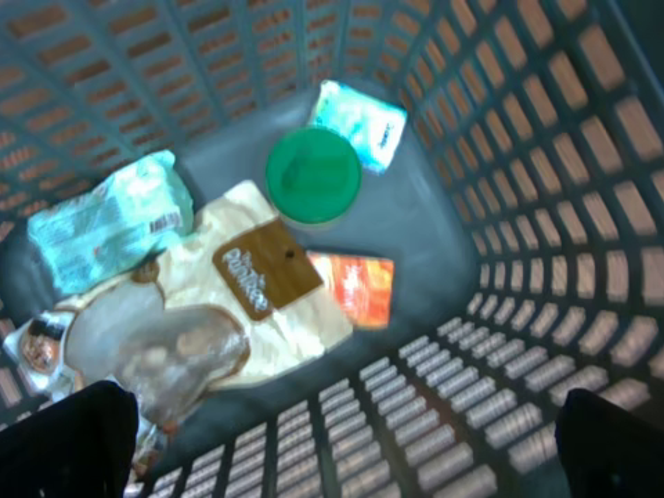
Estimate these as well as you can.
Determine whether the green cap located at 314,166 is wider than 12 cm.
no
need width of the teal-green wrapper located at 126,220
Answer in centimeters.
7 cm
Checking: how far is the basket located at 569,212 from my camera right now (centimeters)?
25 cm
